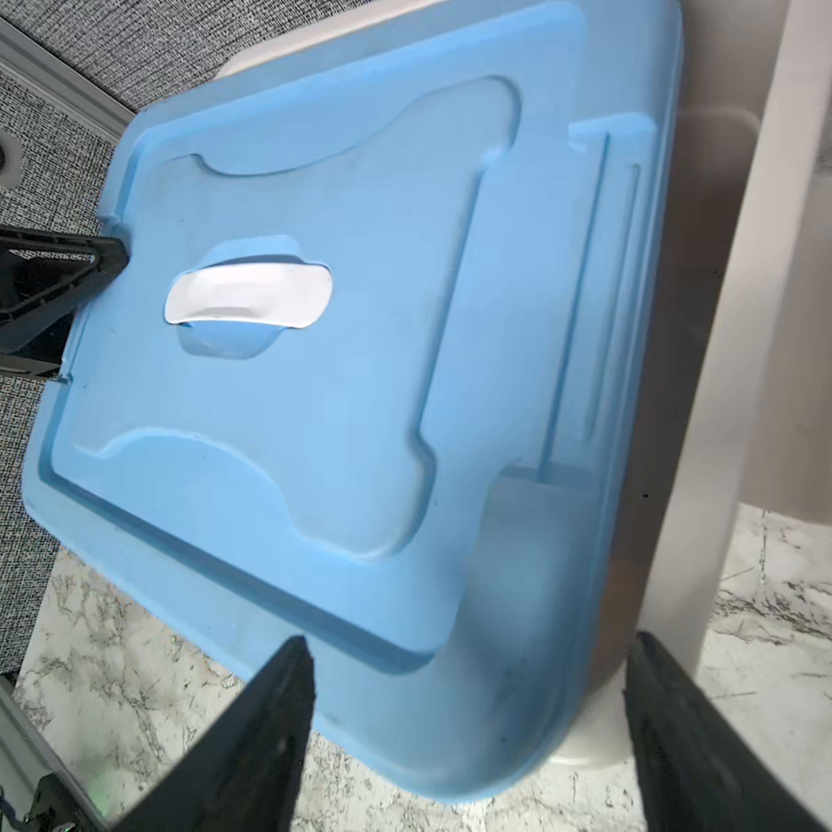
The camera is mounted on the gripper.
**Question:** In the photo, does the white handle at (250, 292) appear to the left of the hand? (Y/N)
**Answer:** Y.

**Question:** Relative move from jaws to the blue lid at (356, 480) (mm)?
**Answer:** Left 31 millimetres / up 1 millimetre / forward 59 millimetres.

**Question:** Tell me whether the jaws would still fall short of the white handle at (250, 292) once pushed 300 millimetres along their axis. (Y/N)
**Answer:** N.

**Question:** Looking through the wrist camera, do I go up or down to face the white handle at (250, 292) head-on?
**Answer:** Up.

